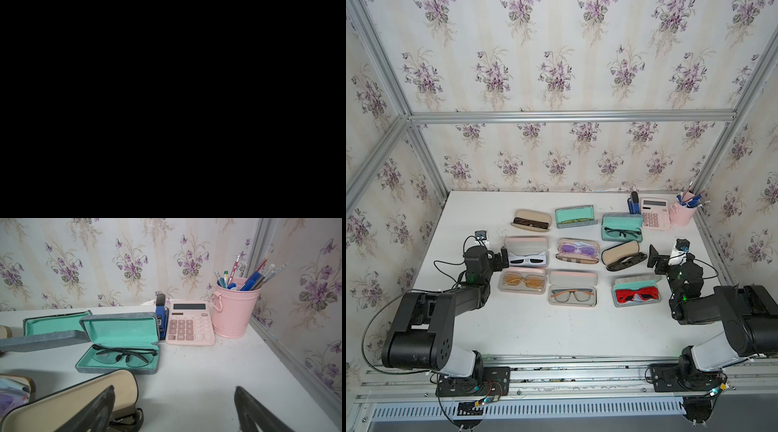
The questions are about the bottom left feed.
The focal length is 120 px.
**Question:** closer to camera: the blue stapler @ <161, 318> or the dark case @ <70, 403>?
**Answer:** the dark case

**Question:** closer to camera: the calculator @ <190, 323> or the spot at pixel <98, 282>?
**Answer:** the calculator @ <190, 323>

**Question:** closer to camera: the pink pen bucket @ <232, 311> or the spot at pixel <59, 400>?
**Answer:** the spot at pixel <59, 400>

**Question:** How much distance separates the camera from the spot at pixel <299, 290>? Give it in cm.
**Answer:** roughly 28.5 cm

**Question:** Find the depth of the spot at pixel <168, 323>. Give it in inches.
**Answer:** roughly 13.8 in

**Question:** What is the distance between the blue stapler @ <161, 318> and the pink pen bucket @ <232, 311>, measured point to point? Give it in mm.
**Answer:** roughly 178 mm

